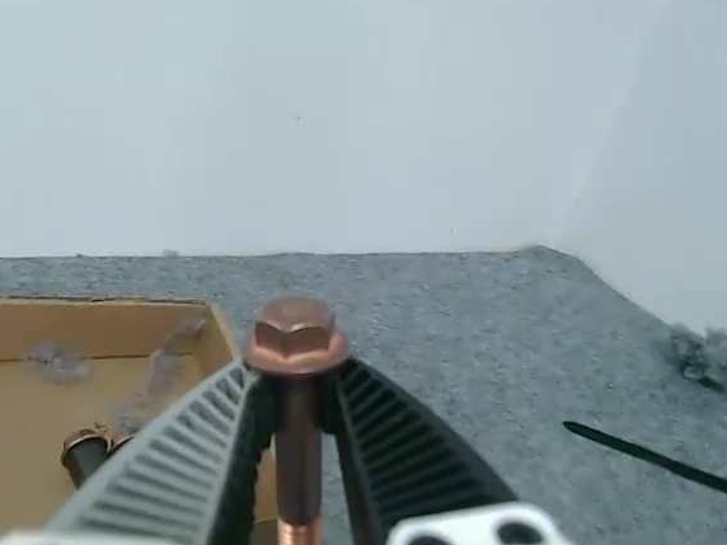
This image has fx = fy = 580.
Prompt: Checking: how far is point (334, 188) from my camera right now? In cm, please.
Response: Estimated at 63.3 centimetres.

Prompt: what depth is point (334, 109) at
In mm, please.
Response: Looks like 579 millimetres.

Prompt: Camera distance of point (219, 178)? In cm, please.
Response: It's 55.7 centimetres away.

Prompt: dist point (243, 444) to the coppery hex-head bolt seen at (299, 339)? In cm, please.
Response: Roughly 2.2 centimetres in a straight line.

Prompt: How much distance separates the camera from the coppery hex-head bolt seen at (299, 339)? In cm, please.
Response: 10.8 centimetres, roughly.

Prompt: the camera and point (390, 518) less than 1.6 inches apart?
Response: no

